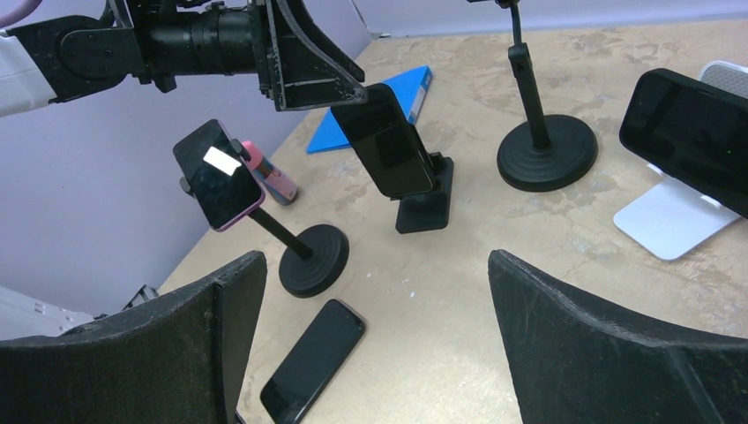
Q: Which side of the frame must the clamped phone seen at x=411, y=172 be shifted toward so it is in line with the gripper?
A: left
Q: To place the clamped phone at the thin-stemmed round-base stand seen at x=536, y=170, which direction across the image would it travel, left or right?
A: right
